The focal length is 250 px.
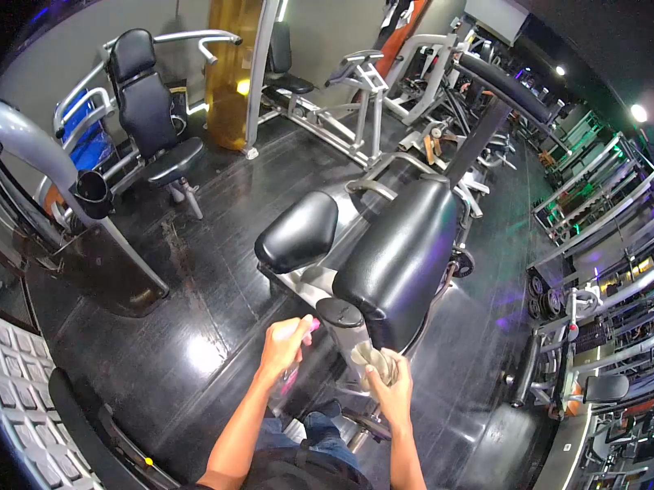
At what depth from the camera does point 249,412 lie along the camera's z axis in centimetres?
32.8

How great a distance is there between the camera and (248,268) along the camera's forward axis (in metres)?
1.48

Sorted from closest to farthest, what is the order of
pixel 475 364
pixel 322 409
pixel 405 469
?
pixel 405 469
pixel 322 409
pixel 475 364

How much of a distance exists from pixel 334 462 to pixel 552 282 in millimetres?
2947

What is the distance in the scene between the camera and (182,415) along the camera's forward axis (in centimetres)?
94.9

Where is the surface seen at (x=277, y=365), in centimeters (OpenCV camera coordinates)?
(-8.6, 20.2, 38.4)

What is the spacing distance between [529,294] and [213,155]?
3364 millimetres

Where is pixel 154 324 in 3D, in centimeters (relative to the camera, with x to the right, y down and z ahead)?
(-104.6, 46.3, 119.1)

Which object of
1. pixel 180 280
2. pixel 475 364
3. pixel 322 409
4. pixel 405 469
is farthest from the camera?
pixel 475 364

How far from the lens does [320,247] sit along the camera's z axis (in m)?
1.02

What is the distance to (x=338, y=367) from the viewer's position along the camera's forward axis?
125.5 cm

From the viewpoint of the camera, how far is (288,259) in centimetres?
95.1

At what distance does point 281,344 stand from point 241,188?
1.62 metres

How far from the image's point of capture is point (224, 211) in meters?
1.66

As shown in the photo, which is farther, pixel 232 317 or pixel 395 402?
pixel 232 317

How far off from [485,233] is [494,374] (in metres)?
1.48

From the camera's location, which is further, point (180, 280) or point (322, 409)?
point (180, 280)

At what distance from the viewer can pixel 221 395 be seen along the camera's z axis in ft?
3.56

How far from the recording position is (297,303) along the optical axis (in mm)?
1425

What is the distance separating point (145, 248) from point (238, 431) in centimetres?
149.3

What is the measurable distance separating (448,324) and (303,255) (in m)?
1.41

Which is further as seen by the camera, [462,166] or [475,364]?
[475,364]

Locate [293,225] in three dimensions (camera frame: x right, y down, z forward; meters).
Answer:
(-0.134, -0.077, 1.007)
